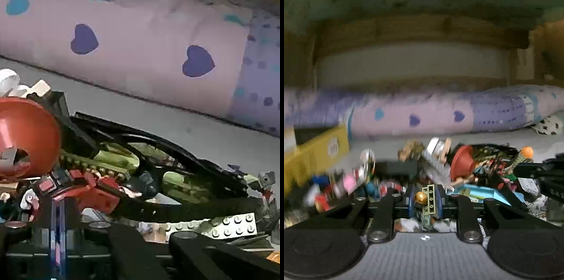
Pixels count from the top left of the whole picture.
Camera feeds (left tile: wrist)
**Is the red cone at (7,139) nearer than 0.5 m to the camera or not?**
Yes.

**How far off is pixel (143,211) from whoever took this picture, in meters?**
0.237

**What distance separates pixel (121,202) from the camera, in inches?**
9.0

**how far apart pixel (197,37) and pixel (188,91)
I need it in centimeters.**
7.5

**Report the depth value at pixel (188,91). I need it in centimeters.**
52.3

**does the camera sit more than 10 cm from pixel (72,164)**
Yes.

